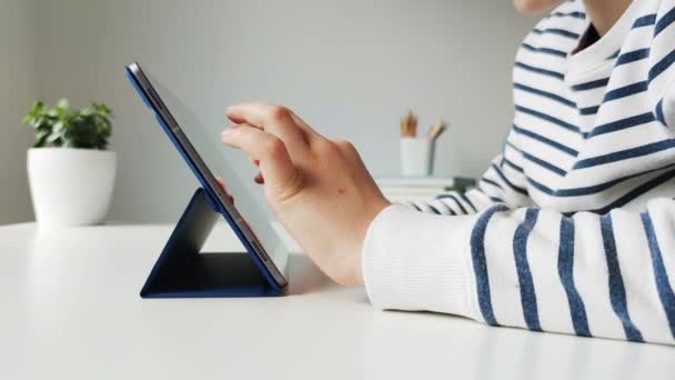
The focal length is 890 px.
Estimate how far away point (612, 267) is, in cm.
51.5
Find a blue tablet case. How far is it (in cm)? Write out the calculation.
Pixel: (190, 259)
Edge pixels: (126, 70), (223, 295)
Apparent size = √((223 − 126)² + (295 − 70)²) = 245 px
Physical size ≈ 16.5 cm
Depth = focal length × physical size / apparent size = 890 × 16.5 / 245 = 59.9 cm
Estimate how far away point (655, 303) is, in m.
0.502
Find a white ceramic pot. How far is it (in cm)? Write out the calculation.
Pixel: (70, 185)
Edge pixels: (30, 183), (113, 186)
Apparent size = √((113 − 30)² + (186 − 183)²) = 83 px
Physical size ≈ 10.2 cm
Depth = focal length × physical size / apparent size = 890 × 10.2 / 83 = 109.4 cm
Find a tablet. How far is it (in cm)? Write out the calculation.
Pixel: (200, 165)
Edge pixels: (135, 62), (286, 282)
Apparent size = √((286 − 135)² + (282 − 62)²) = 267 px
Physical size ≈ 17.0 cm
Depth = focal length × physical size / apparent size = 890 × 17.0 / 267 = 56.7 cm
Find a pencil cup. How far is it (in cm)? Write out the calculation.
Pixel: (416, 157)
Edge pixels: (415, 138), (416, 176)
Apparent size = √((416 − 415)² + (176 − 138)²) = 38 px
Physical size ≈ 8.1 cm
Depth = focal length × physical size / apparent size = 890 × 8.1 / 38 = 189.7 cm
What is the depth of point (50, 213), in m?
1.053
